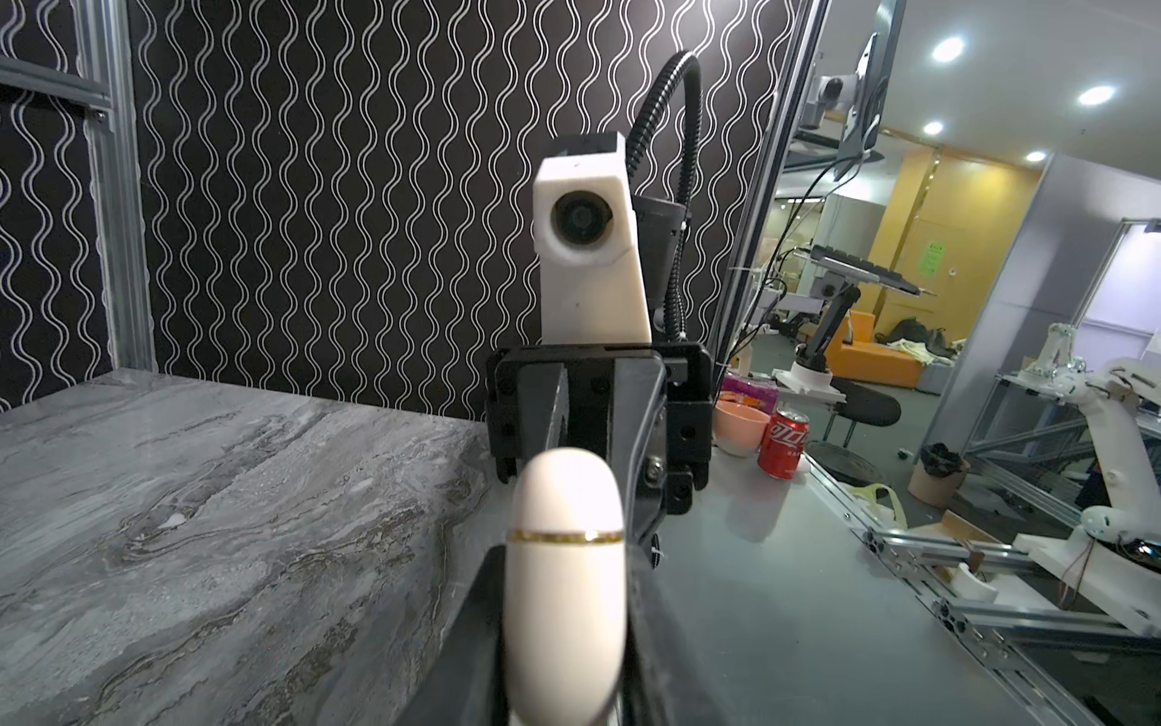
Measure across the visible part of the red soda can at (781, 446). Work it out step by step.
True span ≈ 12.2 cm
Opposite edges: (772, 475), (793, 410)
Span in the image = √((793 - 772)² + (475 - 410)²) = 68 px
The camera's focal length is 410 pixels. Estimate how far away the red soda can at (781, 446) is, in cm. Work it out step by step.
Distance = focal length · true span / span in the image = 410 · 12.2 / 68 = 73.6 cm
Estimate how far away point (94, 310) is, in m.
0.65
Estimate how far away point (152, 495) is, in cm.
45.1
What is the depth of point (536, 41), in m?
0.62
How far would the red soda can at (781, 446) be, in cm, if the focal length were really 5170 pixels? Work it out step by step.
Distance = focal length · true span / span in the image = 5170 · 12.2 / 68 = 927.6 cm
